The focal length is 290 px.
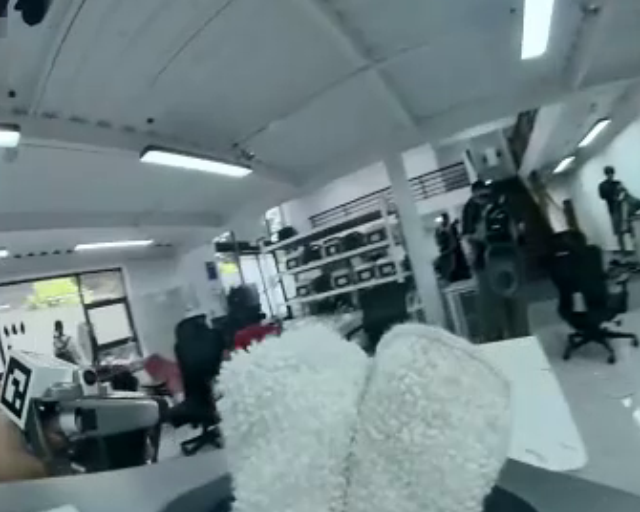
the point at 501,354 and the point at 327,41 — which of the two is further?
the point at 327,41

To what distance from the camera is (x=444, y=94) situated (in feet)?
9.511

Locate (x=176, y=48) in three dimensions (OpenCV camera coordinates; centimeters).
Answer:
(-99.5, -141.5, 170.3)

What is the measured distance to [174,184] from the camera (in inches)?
145.50

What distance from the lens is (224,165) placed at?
9.394 ft

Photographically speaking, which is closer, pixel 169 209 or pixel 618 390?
pixel 618 390

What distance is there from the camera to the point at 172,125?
2.528 metres

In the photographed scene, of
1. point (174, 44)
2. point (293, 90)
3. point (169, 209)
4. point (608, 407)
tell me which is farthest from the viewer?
point (169, 209)

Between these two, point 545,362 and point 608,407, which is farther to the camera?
point 608,407

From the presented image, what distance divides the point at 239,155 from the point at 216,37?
5.683ft

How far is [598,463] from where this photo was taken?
0.761 metres

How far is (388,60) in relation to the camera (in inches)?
85.36

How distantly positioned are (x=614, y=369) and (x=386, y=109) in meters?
3.331

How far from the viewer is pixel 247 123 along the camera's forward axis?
2862 millimetres

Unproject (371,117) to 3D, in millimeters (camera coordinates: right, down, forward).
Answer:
(573, -1643, 3244)

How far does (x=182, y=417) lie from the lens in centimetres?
191.0

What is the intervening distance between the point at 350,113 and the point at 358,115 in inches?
4.55

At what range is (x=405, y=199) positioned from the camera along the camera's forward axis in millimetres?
3682

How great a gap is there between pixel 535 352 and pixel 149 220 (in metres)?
4.938

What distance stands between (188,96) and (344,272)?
103.24 inches

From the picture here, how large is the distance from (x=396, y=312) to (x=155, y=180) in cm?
323.4

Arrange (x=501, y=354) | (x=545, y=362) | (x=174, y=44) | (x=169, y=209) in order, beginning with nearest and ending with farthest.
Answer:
(x=545, y=362) < (x=501, y=354) < (x=174, y=44) < (x=169, y=209)

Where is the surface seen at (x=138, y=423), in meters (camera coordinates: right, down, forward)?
(-0.166, 0.143, 0.214)
